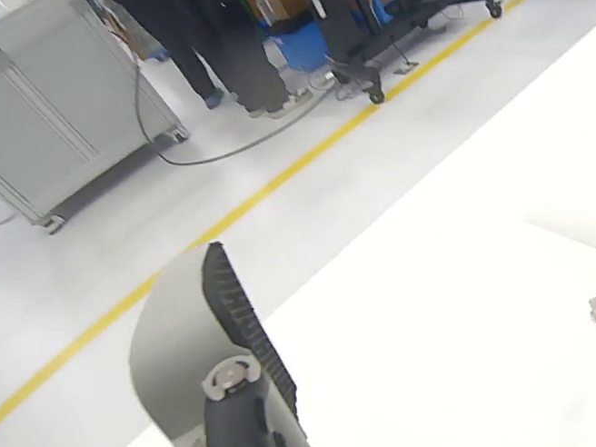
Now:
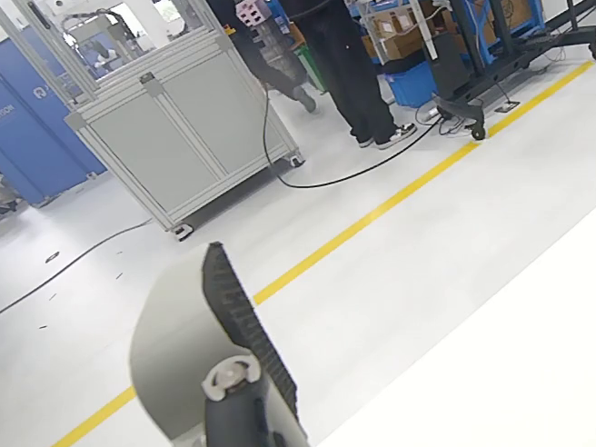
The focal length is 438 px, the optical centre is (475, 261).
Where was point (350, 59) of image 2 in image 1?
[227, 19]
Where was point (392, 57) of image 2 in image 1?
[279, 17]
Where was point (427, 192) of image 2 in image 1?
[325, 161]
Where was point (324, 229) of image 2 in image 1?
[215, 208]
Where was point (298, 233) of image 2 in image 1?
[185, 215]
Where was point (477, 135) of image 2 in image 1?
[375, 99]
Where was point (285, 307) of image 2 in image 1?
hidden
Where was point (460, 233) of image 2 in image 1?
[361, 202]
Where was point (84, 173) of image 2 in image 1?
out of view
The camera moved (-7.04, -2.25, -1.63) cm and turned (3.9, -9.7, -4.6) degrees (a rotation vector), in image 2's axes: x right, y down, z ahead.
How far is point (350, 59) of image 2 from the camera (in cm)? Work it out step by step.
In image 1: (227, 19)
Lens distortion: too large to triangulate
Estimated depth ~ 236.0 cm
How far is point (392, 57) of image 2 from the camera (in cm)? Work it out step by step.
In image 1: (279, 17)
Lens distortion: too large to triangulate
Estimated depth ~ 295.1 cm
